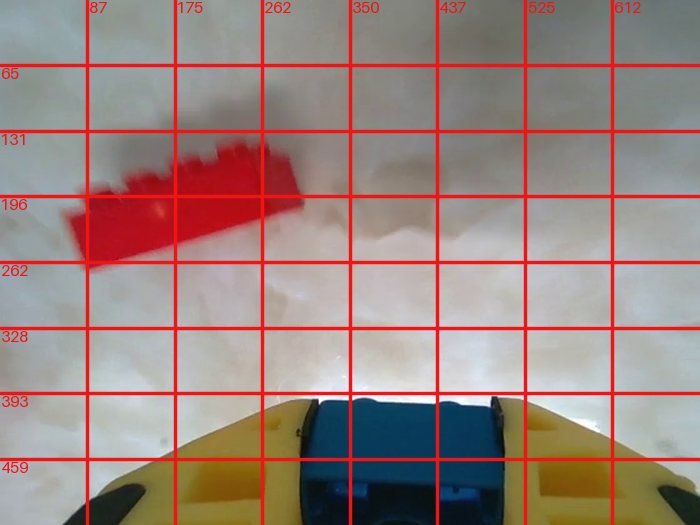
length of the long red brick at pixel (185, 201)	7.0 cm
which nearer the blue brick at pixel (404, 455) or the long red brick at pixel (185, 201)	the blue brick
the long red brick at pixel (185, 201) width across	2.4 cm
